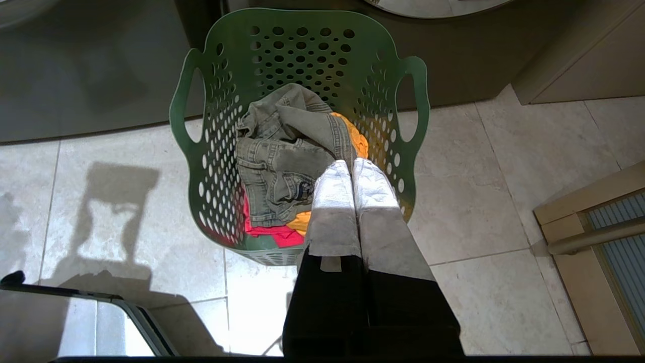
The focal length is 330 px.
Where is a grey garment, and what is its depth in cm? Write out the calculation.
Location: (294, 139)
Edge pixels: (241, 177), (344, 123)
Size in the image = √((344 − 241)² + (177 − 123)²) = 116 px
Real size ≈ 21.1 cm
Distance = focal length × real size / size in the image = 330 × 21.1 / 116 = 60.0 cm
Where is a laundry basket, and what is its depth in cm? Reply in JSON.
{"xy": [325, 51], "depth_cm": 57.7}
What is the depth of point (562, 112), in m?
0.88
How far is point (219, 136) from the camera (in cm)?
52.0
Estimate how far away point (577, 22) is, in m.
0.67
